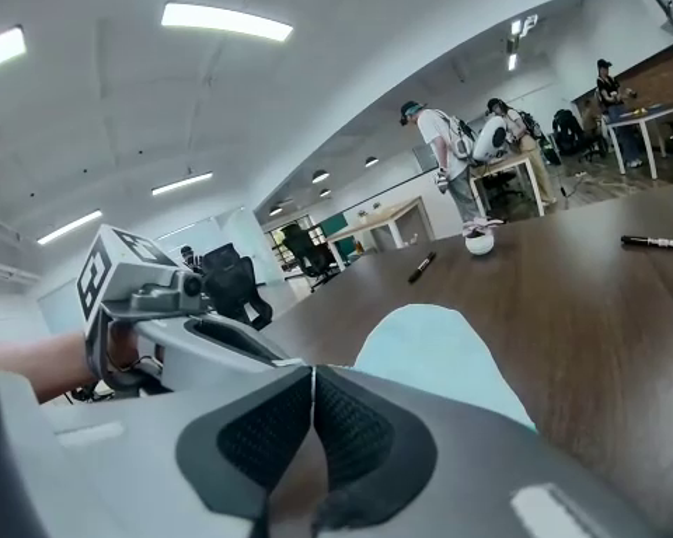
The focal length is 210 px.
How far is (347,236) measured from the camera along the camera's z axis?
2423 millimetres

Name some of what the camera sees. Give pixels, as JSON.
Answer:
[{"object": "pouch", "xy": [438, 343]}]

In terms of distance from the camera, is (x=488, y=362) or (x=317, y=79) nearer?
(x=488, y=362)

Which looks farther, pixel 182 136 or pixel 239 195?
pixel 239 195

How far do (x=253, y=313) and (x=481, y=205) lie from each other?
2.837m

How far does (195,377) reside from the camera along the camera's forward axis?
0.093m

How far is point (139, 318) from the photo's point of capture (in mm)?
99

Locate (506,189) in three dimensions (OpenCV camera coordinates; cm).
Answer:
(288.3, -129.1, 295.1)

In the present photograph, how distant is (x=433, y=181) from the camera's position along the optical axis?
2318 millimetres

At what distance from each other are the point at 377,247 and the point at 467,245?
2.884 m

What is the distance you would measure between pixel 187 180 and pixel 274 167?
1.718 metres

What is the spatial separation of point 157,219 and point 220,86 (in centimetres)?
298.8

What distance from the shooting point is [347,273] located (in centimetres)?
78.5

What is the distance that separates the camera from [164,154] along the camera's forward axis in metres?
2.848

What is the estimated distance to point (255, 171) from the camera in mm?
4305

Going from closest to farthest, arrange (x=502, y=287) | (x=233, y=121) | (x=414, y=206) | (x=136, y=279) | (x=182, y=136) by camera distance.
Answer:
(x=136, y=279) < (x=502, y=287) < (x=414, y=206) < (x=182, y=136) < (x=233, y=121)

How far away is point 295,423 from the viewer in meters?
0.089

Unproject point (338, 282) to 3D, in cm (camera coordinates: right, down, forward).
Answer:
(0.8, 4.7, 74.2)
